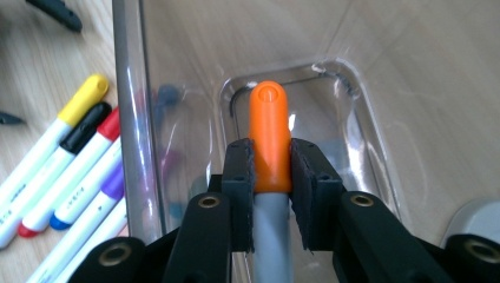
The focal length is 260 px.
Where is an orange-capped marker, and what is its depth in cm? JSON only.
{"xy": [269, 133], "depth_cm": 10.4}
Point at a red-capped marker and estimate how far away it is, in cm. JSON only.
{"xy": [33, 225], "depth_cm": 18.1}
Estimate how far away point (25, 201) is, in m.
0.185
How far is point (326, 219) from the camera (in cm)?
7.6
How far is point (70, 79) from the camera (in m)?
0.220
